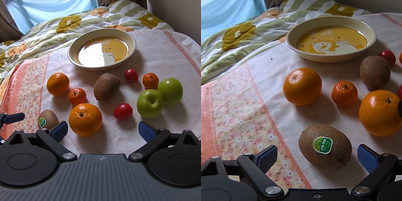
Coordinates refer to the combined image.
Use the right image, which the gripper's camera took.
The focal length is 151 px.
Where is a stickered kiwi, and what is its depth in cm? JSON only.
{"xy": [325, 144], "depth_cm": 15.6}
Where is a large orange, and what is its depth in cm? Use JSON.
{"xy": [380, 113], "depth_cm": 16.2}
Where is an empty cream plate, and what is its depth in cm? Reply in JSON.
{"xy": [368, 27], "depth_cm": 30.0}
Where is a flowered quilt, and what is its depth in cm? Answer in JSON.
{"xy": [209, 50], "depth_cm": 76.4}
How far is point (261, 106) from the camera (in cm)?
24.4
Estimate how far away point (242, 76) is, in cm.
30.0
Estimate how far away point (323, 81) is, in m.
0.258
